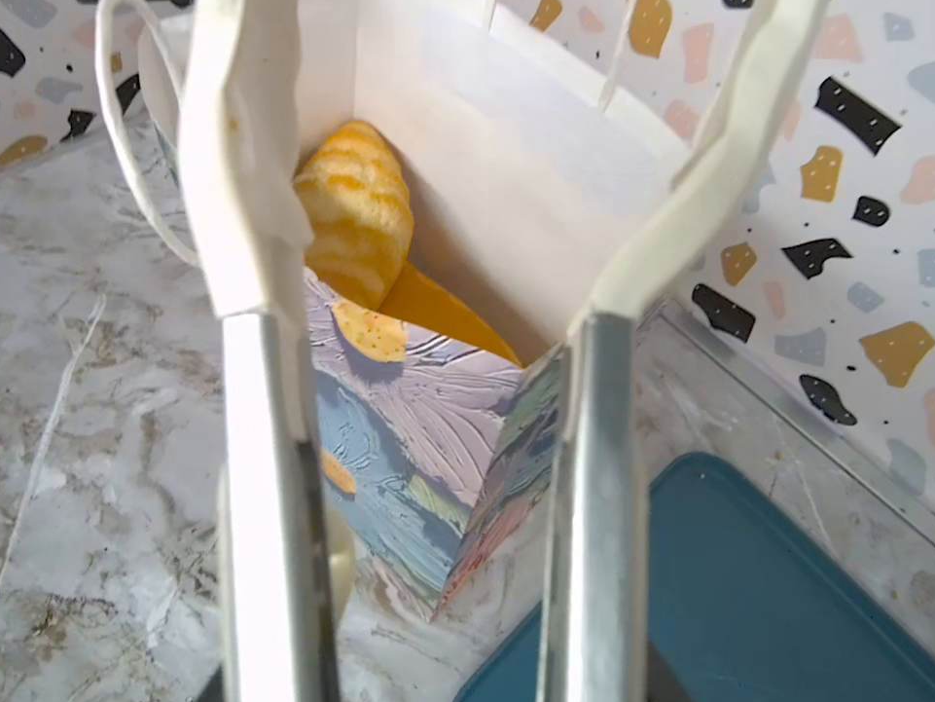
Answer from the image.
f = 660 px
<question>Looking at the image, does the striped croissant at 350,181 sit to the right of the end effector? Write 1 for yes and 0 for no.</question>
<answer>0</answer>
<question>Where along the depth axis is the striped croissant at 350,181, counting from the camera? [cm]</question>
<answer>32.5</answer>
